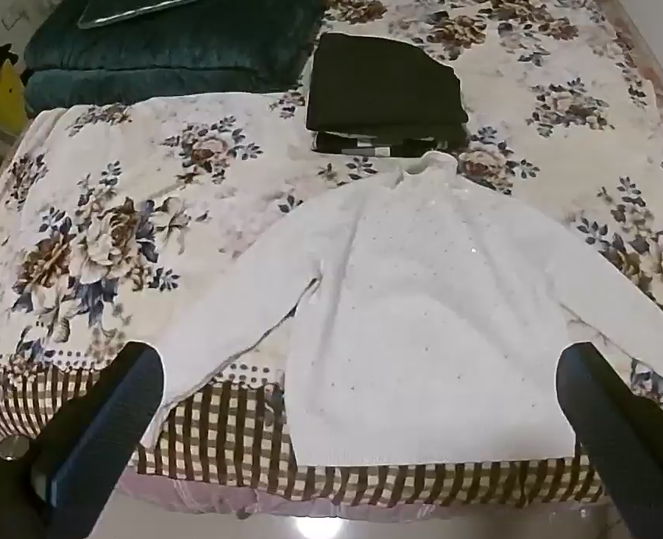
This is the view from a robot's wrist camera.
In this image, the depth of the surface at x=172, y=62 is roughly 106 cm.
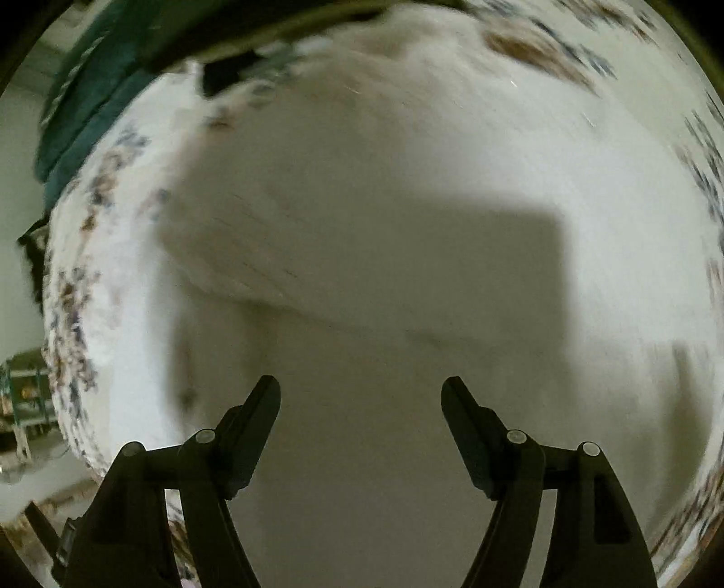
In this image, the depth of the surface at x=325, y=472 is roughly 15 cm.
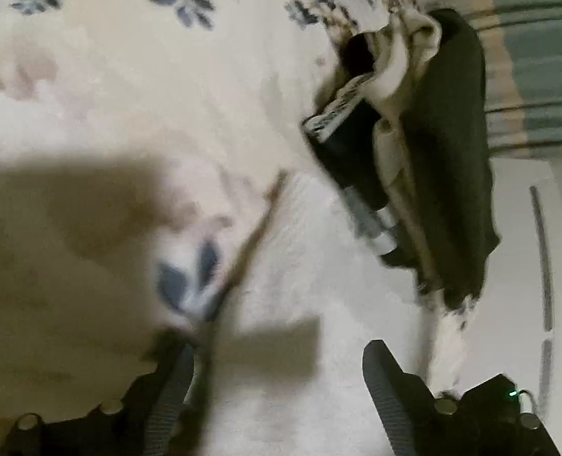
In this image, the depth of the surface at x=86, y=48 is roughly 10 cm.
